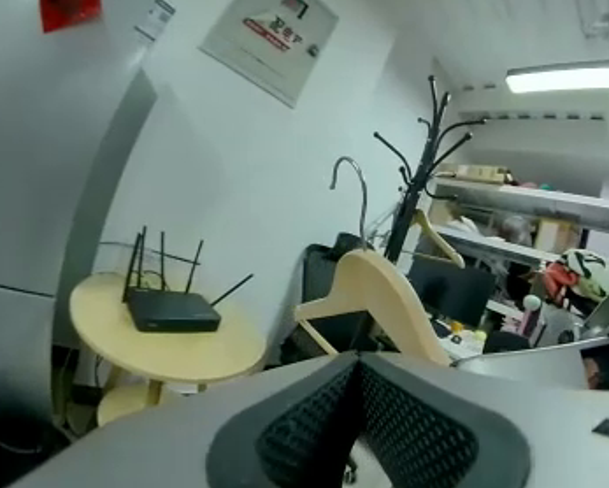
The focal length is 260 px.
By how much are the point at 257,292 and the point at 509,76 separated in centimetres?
204.3

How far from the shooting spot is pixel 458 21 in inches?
53.97

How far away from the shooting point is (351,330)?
1.533 m

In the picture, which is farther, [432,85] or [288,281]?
[288,281]

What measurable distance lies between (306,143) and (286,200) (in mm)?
299

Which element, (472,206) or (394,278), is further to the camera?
(472,206)

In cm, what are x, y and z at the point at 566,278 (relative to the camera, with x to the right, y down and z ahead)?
(47.1, 8.0, 34.4)

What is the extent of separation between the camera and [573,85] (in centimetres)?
91.6

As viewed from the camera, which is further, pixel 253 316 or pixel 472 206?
pixel 472 206

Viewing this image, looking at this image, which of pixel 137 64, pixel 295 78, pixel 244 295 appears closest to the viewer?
pixel 137 64

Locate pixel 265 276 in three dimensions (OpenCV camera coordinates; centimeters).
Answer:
(-19.1, 16.0, 132.8)

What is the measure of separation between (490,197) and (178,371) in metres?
2.333

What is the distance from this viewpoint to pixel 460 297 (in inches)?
58.84

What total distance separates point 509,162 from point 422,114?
1298mm

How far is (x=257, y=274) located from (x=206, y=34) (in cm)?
107.2

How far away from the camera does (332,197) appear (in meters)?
1.421

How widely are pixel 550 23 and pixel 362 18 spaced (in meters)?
1.348

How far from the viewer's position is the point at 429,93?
6.181 feet

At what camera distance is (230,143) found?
1.060m

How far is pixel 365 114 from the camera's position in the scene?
1.562 m

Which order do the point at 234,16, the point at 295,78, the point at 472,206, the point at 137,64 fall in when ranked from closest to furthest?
the point at 137,64, the point at 234,16, the point at 295,78, the point at 472,206

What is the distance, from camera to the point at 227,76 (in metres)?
0.963

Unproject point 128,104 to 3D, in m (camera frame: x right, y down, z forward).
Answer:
(-0.658, -0.477, 0.827)
